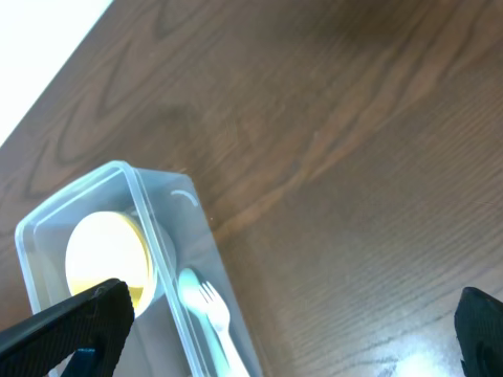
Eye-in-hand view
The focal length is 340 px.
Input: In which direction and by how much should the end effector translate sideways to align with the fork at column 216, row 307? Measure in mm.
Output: Looks like 82 millimetres left.
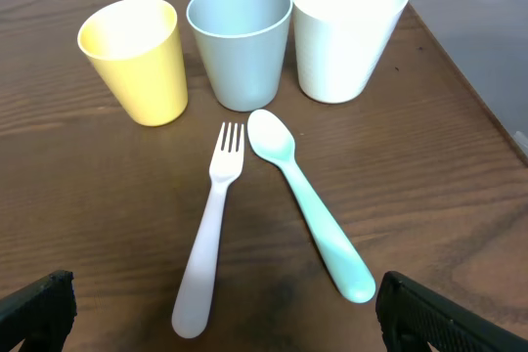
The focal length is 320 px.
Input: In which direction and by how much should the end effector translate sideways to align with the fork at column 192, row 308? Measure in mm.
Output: Looks like 18 millimetres left.
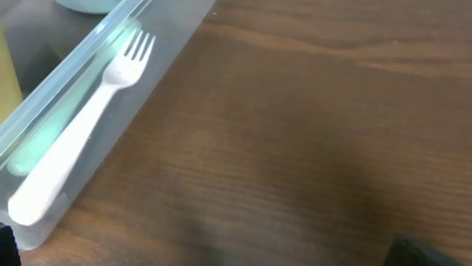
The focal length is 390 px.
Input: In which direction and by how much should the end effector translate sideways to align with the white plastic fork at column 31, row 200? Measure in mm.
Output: Looks like 67 millimetres left.
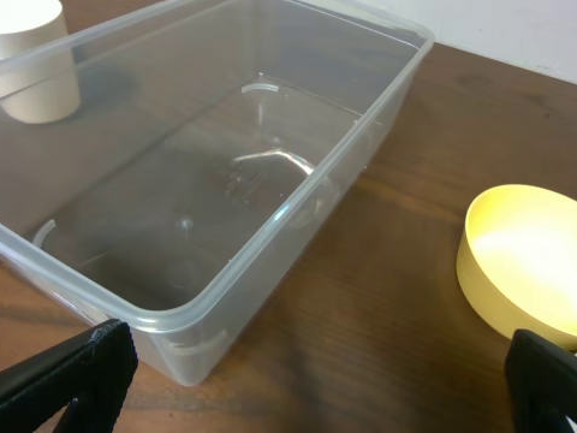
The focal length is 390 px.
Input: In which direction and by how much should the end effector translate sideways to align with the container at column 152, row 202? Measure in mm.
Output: Looks like 123 millimetres left.
